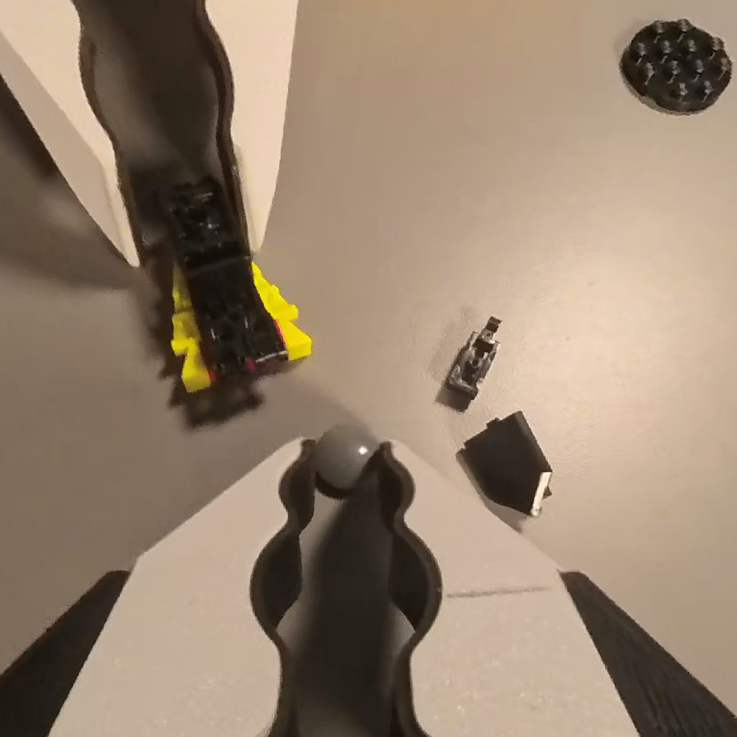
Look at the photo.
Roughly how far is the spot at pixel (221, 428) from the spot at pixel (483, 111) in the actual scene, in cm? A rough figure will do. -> about 12 cm
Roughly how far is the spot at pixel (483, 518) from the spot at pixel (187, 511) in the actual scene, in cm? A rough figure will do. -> about 7 cm
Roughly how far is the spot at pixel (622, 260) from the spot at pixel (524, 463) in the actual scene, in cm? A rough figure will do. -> about 7 cm
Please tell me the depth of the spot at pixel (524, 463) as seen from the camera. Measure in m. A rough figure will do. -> about 0.15 m
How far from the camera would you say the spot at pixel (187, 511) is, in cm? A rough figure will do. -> about 15 cm
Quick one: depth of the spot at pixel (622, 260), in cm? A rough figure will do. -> about 19 cm
